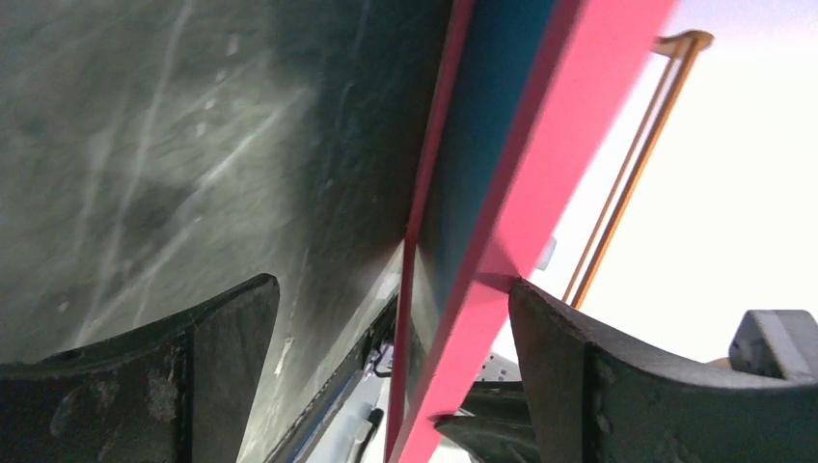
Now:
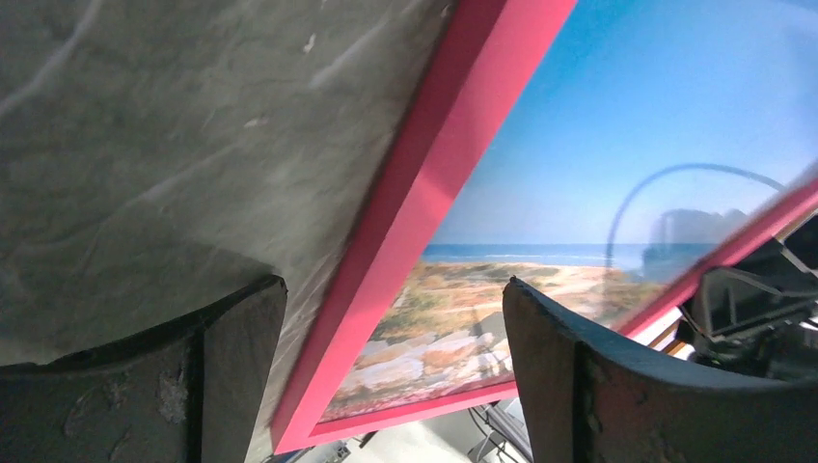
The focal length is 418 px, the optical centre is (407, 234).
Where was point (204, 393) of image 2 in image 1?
on the gripper
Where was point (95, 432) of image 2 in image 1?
on the gripper
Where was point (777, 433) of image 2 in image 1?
on the gripper
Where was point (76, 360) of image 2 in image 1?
on the gripper
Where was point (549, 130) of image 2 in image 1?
out of view
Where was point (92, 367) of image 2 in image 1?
on the gripper
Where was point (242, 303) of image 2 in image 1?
on the gripper
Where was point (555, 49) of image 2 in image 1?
out of view
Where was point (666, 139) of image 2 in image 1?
out of view
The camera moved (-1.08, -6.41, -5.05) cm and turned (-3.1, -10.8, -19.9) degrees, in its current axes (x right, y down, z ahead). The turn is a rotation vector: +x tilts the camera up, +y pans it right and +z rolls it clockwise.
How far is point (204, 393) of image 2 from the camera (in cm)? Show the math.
Match in image 1: it moves with the camera, so can't triangulate
Estimated depth ~ 9.1 cm
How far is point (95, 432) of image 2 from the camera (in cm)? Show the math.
Match in image 1: it moves with the camera, so can't triangulate
Estimated depth ~ 6.0 cm
